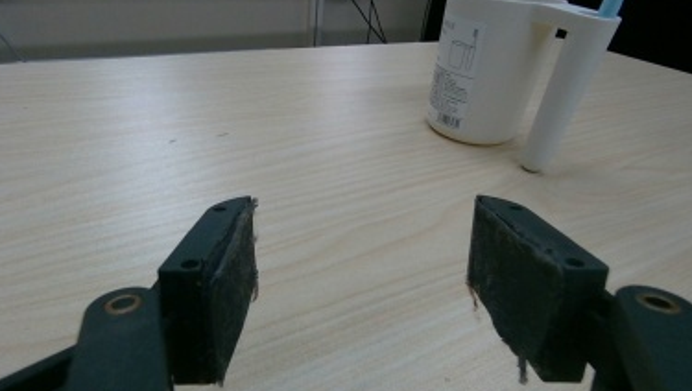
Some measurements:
For the printed label near (454, 80) and pixel (580, 11), whose distance to the camera is larger? -> The printed label near (454, 80)
Please report the distance between the lens and pixel (120, 166). -> 0.227 metres
Which is the far one, pixel (412, 109) or pixel (355, 275)? -> Pixel (412, 109)
Is the gap between the camera and pixel (593, 196) smaller than 0.51 metres? Return a boolean. -> True
What distance separates the printed label near (454, 80) from pixel (593, 196)? -> 0.115 metres
Quick one: pixel (506, 185) or pixel (412, 59), which is farther out from the camera? -> Pixel (412, 59)
